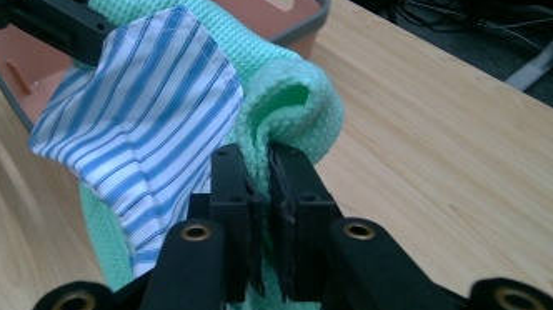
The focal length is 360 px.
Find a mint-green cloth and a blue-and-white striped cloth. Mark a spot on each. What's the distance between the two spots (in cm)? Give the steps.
Mint-green cloth: pixel (292, 110), depth: about 9.8 cm
Blue-and-white striped cloth: pixel (137, 119), depth: about 14.1 cm
Offset across the image: about 5.2 cm
Depth offset = 14.1 - 9.8 = 4.3 cm
Total distance = sqrt(offset across the image^2 + depth offset^2) = sqrt(5.2^2 + 4.3^2) = 6.7 cm
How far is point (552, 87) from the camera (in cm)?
133.8
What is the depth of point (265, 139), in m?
0.100
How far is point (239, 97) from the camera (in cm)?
12.5
